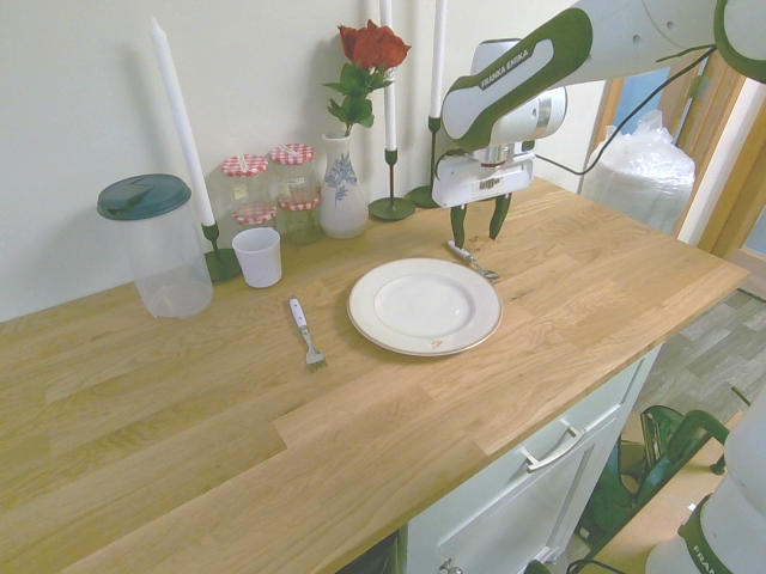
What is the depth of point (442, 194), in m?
0.790
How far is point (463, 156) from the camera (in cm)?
78.6
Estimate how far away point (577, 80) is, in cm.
51.0
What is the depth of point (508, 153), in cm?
77.5
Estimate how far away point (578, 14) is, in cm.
46.8
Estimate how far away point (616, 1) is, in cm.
44.8
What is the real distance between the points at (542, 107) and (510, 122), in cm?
5.2
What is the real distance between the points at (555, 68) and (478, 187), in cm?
32.5
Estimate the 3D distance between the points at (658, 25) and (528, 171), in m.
0.421
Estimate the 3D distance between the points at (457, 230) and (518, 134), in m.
0.235
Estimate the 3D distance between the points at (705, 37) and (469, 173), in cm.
40.2
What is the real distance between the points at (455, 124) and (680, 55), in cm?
26.5
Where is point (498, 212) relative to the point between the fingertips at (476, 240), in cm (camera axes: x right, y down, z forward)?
3.6, -5.2, -2.1
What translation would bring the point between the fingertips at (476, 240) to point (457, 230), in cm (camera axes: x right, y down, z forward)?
-4.5, -1.5, -5.2
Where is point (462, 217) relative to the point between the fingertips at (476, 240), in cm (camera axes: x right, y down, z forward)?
-3.9, -3.7, -6.4
